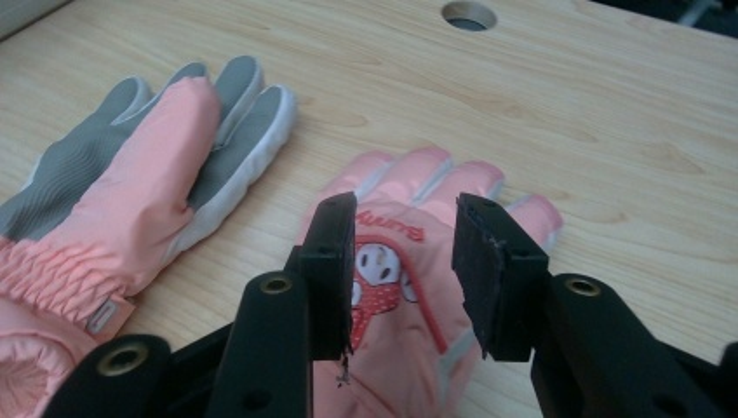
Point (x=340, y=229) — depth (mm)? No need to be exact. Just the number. 86
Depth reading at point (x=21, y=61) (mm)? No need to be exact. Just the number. 265
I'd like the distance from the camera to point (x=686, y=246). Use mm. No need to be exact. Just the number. 212
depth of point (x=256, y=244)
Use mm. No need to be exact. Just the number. 198
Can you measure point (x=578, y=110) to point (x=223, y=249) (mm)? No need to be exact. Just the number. 256
